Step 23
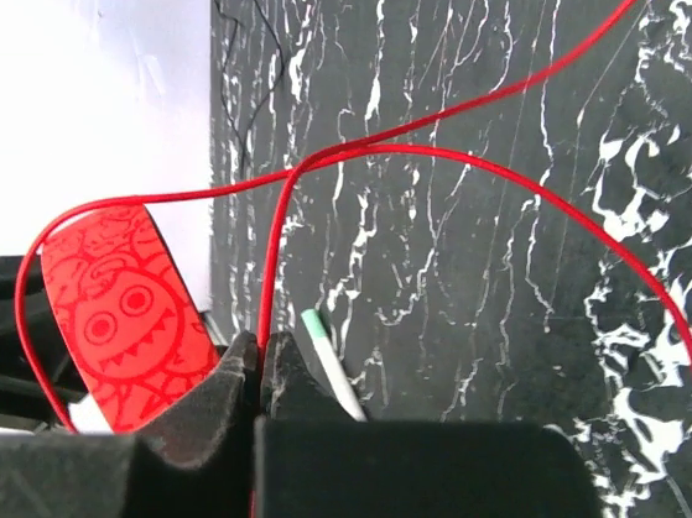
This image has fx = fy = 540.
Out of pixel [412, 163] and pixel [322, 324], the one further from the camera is pixel [322, 324].
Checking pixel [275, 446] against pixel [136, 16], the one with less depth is pixel [275, 446].
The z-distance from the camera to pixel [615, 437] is 23.1 cm.
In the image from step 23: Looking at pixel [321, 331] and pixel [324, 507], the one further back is pixel [321, 331].
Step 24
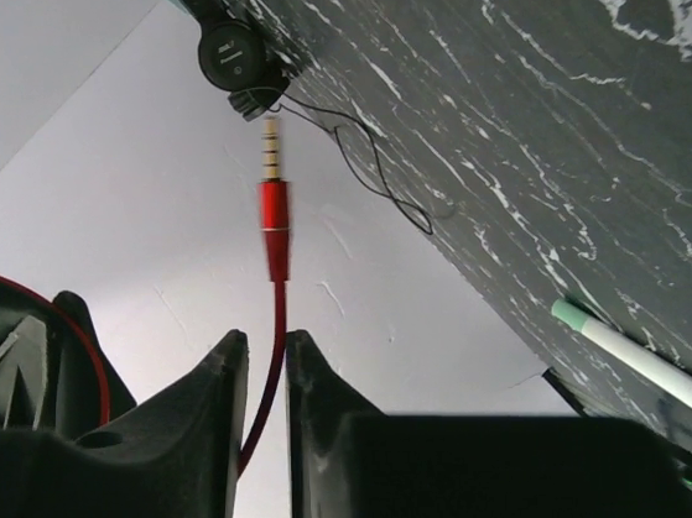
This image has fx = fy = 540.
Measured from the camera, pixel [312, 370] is 10.7 cm away.
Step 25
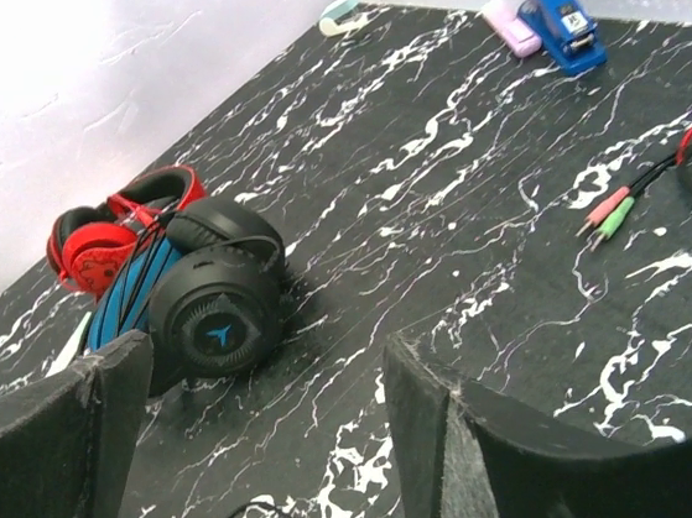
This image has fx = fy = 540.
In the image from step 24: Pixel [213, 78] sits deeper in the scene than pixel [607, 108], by 36.8 cm.
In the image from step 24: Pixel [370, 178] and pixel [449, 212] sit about 25.1 cm from each other.
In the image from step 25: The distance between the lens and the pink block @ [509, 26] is 56.4 cm.
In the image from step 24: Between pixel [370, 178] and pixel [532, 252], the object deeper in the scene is pixel [370, 178].
